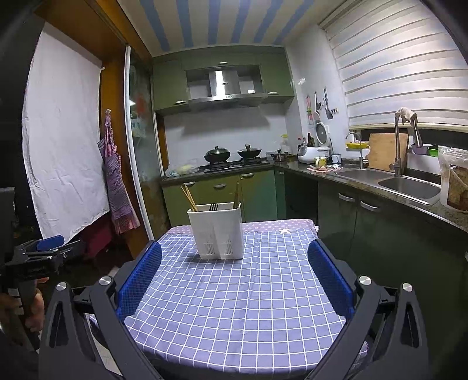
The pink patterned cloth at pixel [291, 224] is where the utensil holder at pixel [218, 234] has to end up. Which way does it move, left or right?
right
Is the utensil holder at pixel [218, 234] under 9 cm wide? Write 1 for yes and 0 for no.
0
